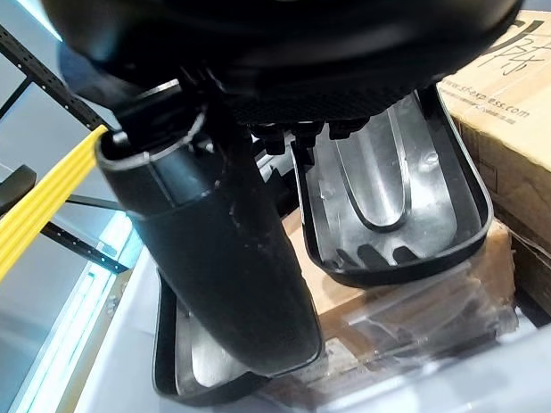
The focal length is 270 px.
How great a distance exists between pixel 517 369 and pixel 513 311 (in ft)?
0.58

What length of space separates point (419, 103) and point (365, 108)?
0.694ft

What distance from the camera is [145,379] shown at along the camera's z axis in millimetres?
219

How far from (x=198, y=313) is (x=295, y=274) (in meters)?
0.03

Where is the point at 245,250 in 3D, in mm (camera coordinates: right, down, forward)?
(-7, 11, 66)

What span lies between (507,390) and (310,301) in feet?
0.31

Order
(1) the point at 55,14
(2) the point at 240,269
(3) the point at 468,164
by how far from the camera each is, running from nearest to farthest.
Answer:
1. (1) the point at 55,14
2. (2) the point at 240,269
3. (3) the point at 468,164

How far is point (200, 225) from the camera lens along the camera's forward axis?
0.06 metres

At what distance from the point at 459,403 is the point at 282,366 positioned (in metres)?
0.09

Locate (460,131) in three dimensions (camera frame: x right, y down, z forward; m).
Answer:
(0.154, -0.062, 0.225)

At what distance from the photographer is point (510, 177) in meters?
0.20

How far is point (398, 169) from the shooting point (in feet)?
0.74

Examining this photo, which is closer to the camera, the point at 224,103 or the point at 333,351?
the point at 224,103

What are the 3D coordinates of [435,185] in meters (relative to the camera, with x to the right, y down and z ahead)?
(0.121, -0.015, 0.203)

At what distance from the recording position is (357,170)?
24.2 cm

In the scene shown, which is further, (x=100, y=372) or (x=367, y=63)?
(x=100, y=372)

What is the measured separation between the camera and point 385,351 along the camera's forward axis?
244 millimetres

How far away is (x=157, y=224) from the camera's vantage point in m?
0.06

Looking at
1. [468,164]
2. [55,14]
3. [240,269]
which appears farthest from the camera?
[468,164]

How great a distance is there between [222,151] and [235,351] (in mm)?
60

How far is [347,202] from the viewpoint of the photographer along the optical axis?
0.23 metres

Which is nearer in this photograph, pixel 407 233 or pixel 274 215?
pixel 274 215

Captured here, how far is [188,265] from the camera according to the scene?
2.58 inches
